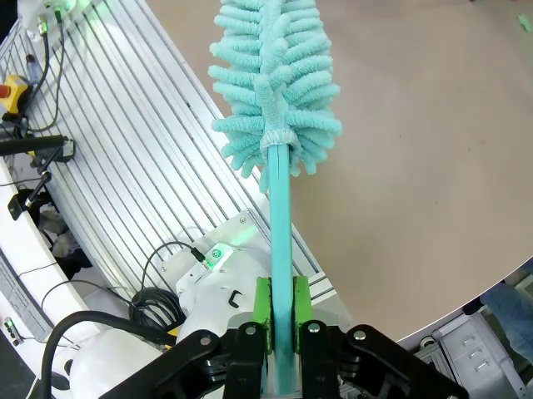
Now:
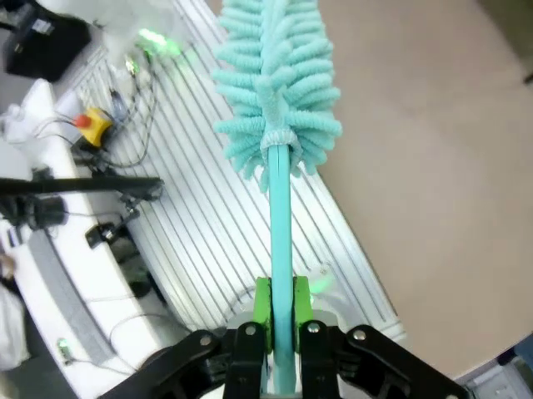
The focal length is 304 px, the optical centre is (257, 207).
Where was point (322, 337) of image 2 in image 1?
on the gripper
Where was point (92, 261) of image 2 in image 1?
[18, 232]
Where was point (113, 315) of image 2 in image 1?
[42, 285]
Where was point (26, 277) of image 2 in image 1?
out of view
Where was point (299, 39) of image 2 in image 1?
moved
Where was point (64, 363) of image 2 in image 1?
[14, 342]
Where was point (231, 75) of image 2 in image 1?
moved
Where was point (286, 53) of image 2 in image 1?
moved
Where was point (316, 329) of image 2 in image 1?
on the gripper
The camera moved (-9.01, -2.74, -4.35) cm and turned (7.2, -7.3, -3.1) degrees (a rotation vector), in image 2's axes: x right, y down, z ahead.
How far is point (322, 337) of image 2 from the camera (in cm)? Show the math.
Same point in image 1: it moves with the camera, so can't triangulate
Depth: about 9.9 cm
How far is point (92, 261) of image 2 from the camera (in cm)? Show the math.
Same point in image 1: (18, 232)
Lens distortion: too large to triangulate
Depth: about 65.6 cm
